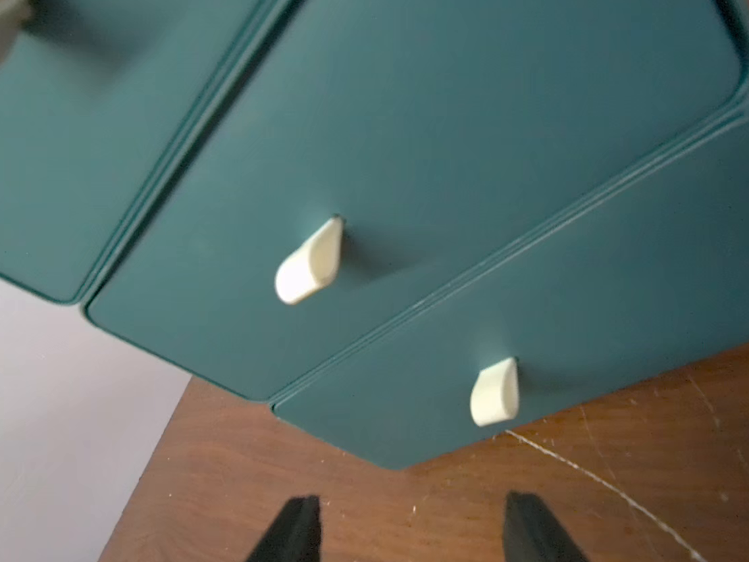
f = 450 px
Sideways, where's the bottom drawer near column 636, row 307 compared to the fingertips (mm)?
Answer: 65 mm to the right.
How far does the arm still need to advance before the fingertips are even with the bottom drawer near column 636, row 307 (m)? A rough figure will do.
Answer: 0.05 m.
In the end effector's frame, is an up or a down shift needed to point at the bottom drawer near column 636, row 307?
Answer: Up.
